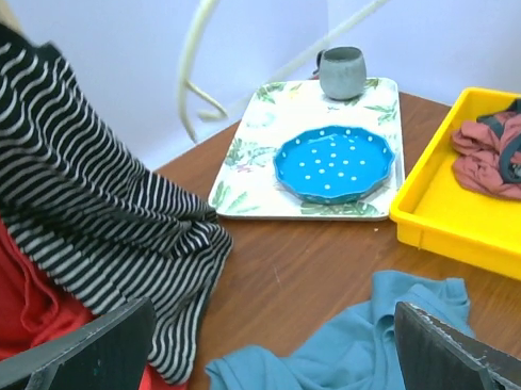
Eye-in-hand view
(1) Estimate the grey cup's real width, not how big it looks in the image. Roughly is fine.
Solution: around 9 cm
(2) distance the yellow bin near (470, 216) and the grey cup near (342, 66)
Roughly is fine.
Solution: around 40 cm
